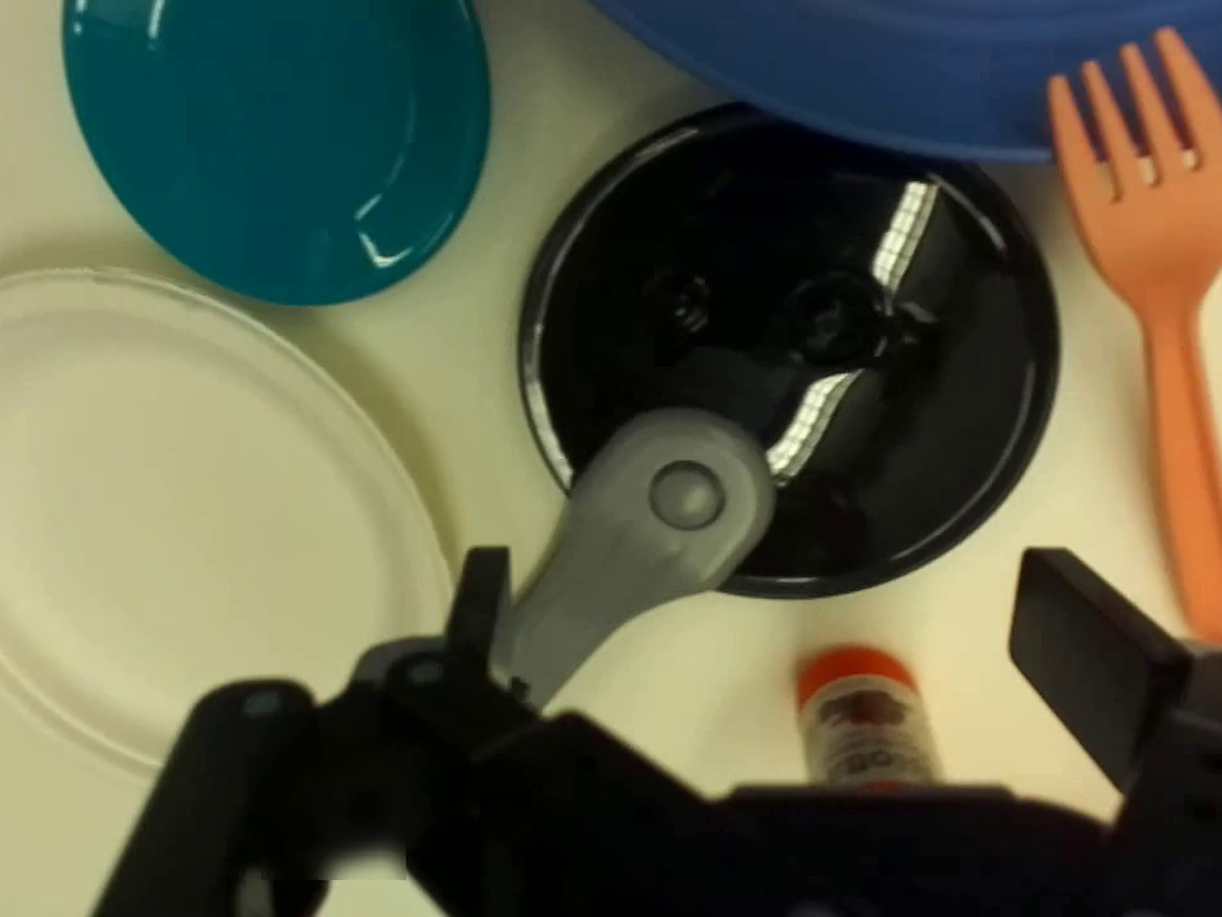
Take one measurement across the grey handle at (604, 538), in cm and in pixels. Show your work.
Physical span ≈ 3.6 cm
Endpoints: (565, 503), (673, 600)
Apparent span = √((673 − 565)² + (600 − 503)²) = 145 px
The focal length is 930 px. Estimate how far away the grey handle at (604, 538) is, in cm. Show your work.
Depth = focal length × physical span / apparent span = 930 × 3.6 / 145 = 23.1 cm
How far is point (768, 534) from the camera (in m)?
0.232
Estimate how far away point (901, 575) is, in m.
0.231
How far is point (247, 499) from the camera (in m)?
0.267
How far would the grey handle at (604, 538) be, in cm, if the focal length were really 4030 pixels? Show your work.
Depth = focal length × physical span / apparent span = 4030 × 3.6 / 145 = 100.1 cm
